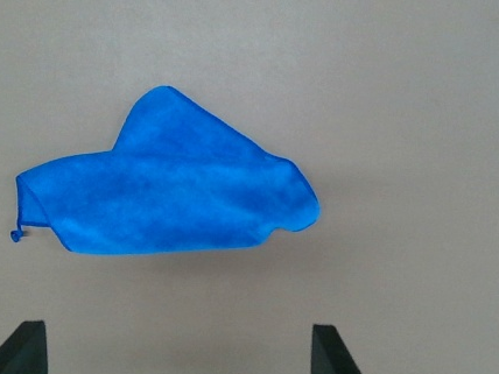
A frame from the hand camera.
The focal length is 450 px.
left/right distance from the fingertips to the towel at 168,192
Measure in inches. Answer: Best guess: 1.5 in left.
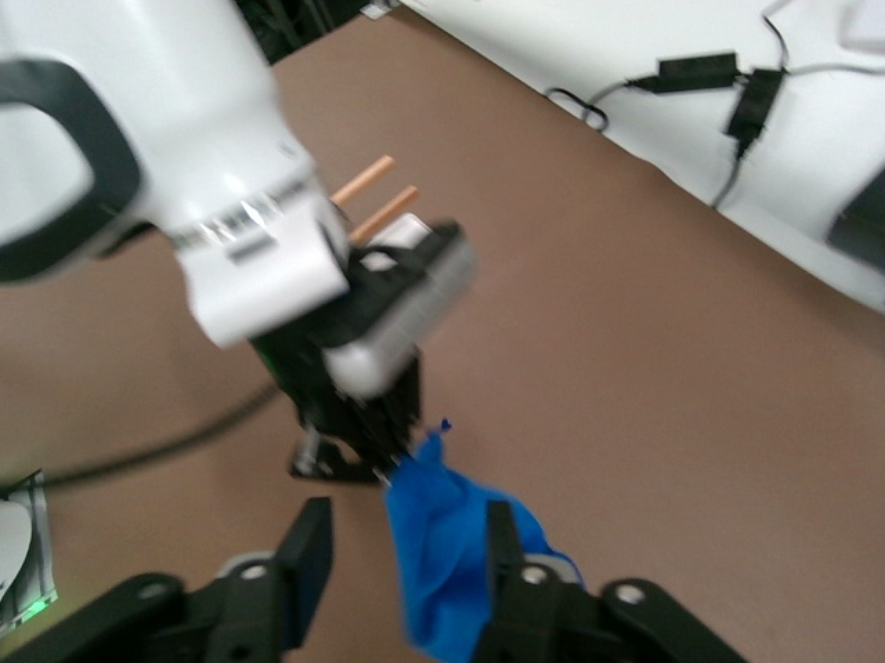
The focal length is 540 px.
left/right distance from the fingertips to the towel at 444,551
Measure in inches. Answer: Best guess: 0.4 in right.
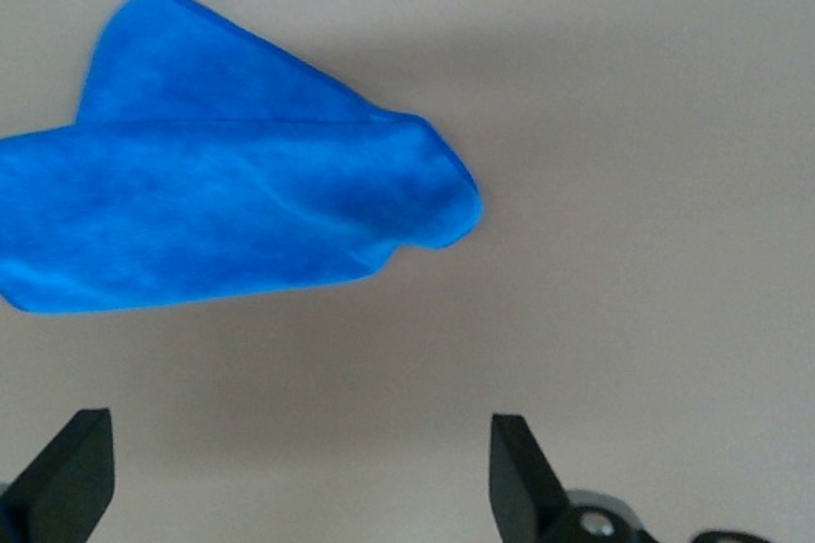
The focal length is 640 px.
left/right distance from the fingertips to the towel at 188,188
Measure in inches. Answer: Best guess: 3.4 in left.
